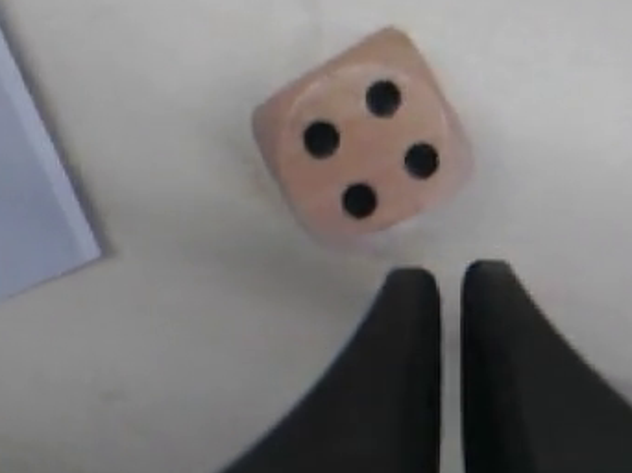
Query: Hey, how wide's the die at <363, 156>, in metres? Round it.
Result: It measures about 0.03 m.
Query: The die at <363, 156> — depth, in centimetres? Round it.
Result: About 14 cm.
